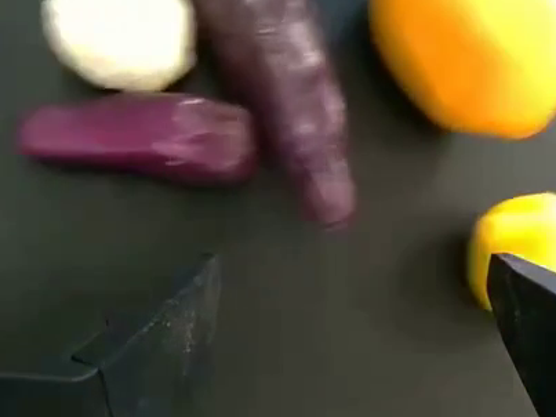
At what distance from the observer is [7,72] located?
131 mm

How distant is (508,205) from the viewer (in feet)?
0.48

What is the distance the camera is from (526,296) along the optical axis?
0.09 metres

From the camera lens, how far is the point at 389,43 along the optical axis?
0.14m

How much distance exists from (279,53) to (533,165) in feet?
0.44

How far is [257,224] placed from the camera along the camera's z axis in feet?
0.48

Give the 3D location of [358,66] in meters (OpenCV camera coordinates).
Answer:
(0.030, -0.053, 0.167)

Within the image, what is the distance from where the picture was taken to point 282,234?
0.15m

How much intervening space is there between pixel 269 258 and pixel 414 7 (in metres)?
0.09

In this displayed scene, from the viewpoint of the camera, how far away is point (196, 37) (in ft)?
0.43

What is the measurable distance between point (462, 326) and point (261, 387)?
0.08 metres

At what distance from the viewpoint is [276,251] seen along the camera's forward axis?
14.5 cm

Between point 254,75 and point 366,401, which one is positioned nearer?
point 254,75

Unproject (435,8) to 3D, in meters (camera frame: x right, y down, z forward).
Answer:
(0.047, -0.059, 0.128)

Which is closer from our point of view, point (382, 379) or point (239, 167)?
point (239, 167)

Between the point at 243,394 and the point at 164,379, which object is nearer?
the point at 164,379

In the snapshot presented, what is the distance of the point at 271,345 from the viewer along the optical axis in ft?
0.46

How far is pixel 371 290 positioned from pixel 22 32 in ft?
0.43

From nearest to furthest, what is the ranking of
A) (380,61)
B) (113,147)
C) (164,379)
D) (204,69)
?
(164,379), (113,147), (204,69), (380,61)

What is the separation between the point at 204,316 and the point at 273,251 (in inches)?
2.15

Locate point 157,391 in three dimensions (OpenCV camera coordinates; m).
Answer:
(-0.019, 0.029, 0.073)

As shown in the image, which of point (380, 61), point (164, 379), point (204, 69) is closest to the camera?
point (164, 379)

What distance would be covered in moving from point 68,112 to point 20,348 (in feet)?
0.20
